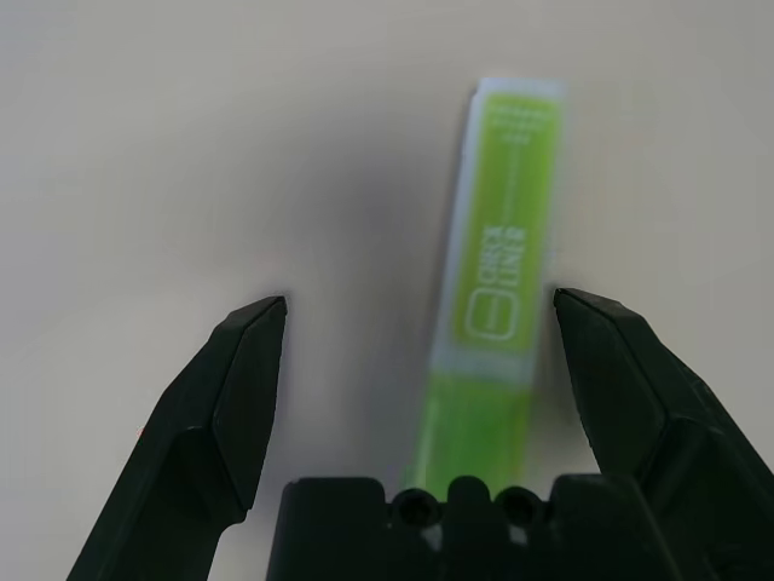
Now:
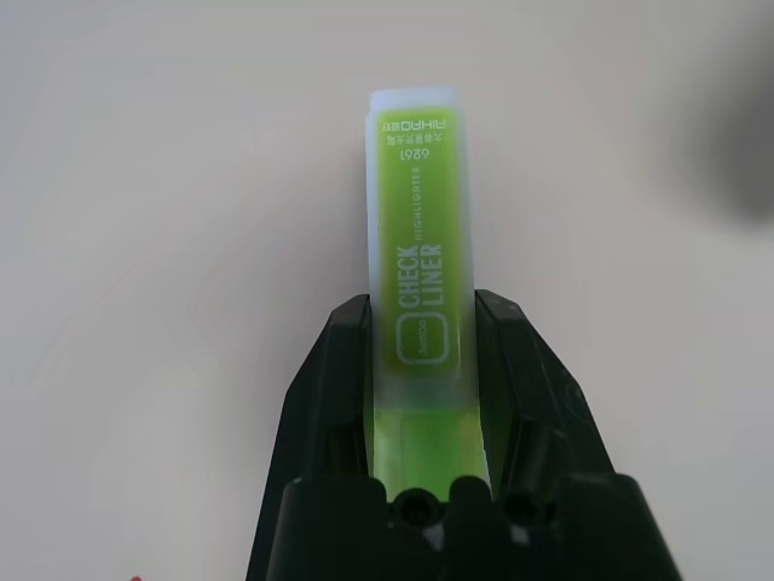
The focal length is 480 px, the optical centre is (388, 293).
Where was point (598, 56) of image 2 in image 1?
out of view
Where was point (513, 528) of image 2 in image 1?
on the gripper
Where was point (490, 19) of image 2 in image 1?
out of view
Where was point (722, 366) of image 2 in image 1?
out of view
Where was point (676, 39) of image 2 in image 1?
out of view
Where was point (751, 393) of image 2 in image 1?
out of view
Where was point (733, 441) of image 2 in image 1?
out of view
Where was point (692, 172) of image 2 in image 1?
out of view
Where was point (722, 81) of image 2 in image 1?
out of view
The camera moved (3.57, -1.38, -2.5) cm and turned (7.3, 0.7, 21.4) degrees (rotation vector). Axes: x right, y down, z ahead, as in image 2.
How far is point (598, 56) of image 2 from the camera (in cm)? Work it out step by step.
In image 1: out of view, so can't triangulate
Depth by eye ≈ 15.4 cm
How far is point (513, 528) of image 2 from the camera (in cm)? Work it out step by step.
In image 1: it moves with the camera, so can't triangulate
Depth by eye ≈ 5.8 cm
